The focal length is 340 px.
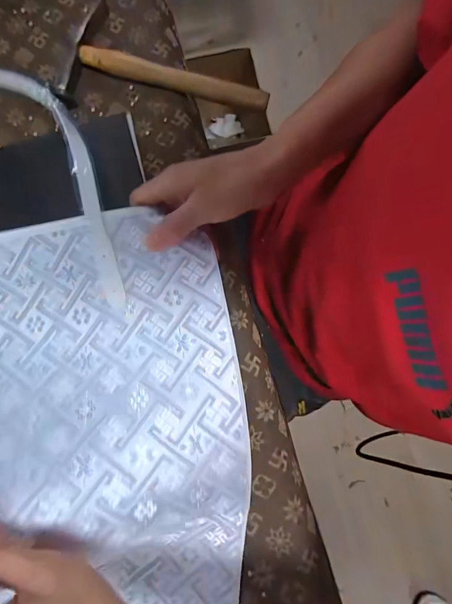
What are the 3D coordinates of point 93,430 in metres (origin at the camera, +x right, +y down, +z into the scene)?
(-0.113, 0.105, 0.294)

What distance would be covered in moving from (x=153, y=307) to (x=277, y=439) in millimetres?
183

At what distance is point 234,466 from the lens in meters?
0.318

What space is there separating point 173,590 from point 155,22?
1.966ft

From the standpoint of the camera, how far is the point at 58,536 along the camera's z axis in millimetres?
271

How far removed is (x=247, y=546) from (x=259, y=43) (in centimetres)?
138.5

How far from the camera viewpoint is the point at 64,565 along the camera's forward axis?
0.243m

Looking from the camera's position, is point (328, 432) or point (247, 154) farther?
point (328, 432)

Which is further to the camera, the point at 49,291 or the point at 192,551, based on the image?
the point at 192,551

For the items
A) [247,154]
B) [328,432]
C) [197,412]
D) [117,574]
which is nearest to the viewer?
[247,154]

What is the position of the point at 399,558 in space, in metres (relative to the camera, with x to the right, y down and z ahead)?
(0.466, 0.691, 1.085)

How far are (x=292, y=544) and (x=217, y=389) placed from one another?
0.555 feet

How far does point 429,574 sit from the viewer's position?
3.519 ft

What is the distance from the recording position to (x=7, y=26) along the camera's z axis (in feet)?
1.149

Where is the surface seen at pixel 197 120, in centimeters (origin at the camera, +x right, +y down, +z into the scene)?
(-3.4, -21.9, 39.0)

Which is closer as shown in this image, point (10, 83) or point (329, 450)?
point (10, 83)

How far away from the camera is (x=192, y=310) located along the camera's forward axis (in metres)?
0.325

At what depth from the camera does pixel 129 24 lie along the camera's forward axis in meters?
0.361

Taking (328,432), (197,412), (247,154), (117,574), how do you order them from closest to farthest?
(247,154) < (197,412) < (117,574) < (328,432)

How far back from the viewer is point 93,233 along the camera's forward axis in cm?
29.1

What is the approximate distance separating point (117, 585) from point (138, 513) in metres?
0.117

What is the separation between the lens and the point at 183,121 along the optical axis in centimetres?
36.8

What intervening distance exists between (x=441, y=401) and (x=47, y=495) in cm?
28.3
